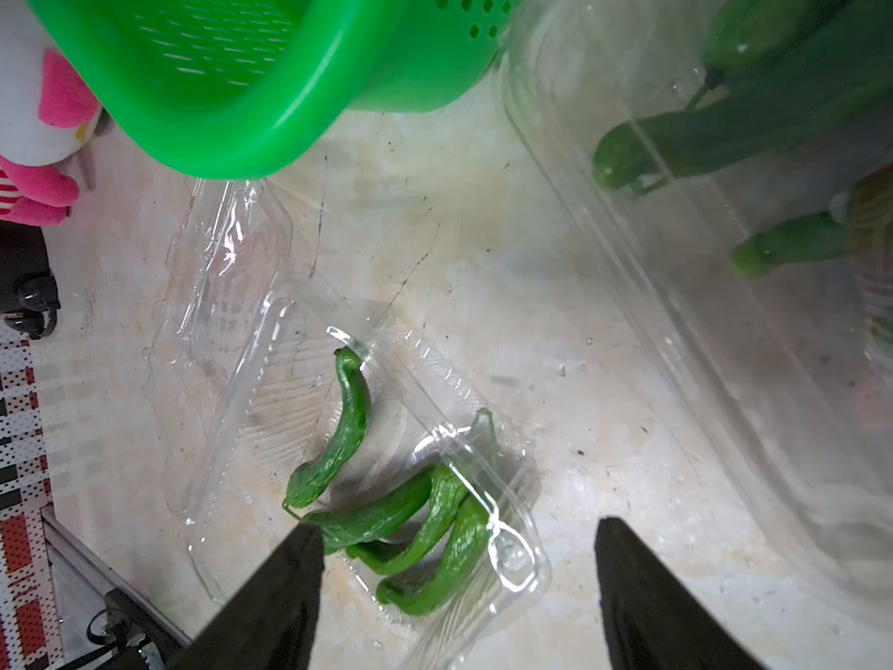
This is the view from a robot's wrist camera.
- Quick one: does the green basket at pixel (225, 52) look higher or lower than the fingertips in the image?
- Higher
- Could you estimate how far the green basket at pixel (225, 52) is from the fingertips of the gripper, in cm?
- 16.2 cm
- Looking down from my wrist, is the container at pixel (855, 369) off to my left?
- No
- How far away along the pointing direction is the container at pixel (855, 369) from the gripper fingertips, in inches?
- 1.5 in
